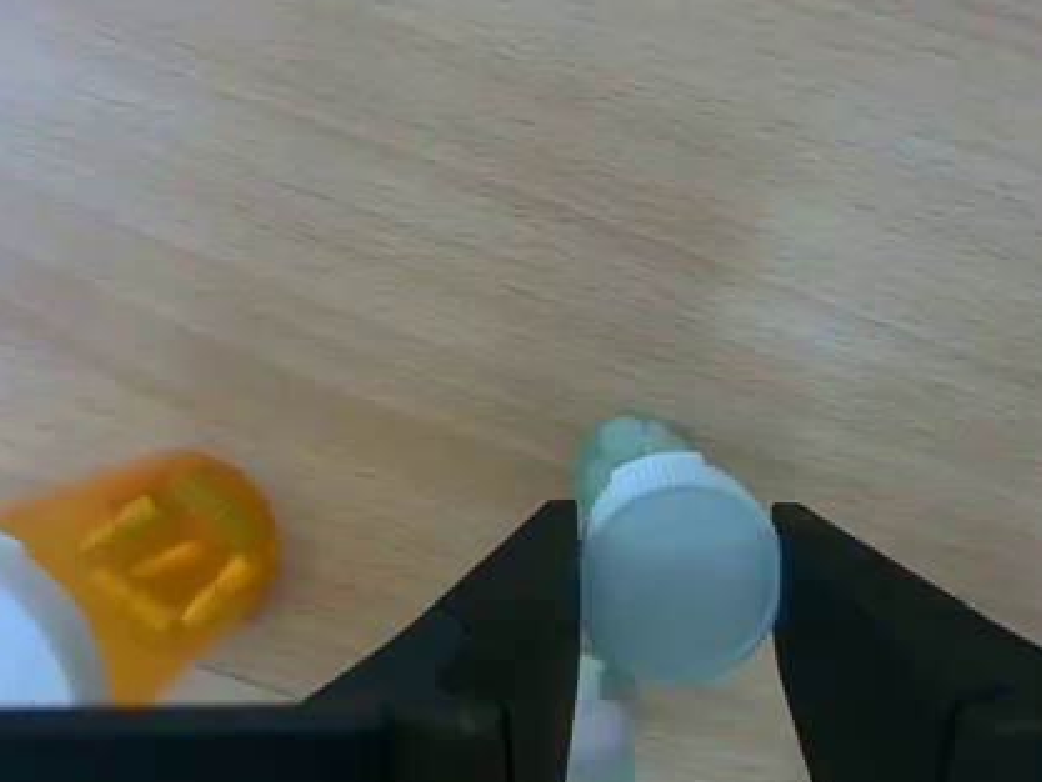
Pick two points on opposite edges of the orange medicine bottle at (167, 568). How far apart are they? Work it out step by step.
Real size: about 3.7 cm
Opposite edges: (100, 473), (217, 638)
Apparent size = sqrt((217 - 100)^2 + (638 - 473)^2) = 202 px
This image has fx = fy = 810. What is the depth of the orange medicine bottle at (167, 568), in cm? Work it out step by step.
Distance from the camera = focal length * real size / apparent size = 810 * 3.7 / 202 = 14.8 cm
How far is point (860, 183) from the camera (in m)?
0.151
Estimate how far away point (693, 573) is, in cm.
9.5
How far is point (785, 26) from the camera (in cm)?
14.7
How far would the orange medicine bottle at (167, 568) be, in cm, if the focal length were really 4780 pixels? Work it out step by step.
Distance from the camera = focal length * real size / apparent size = 4780 * 3.7 / 202 = 87.6 cm
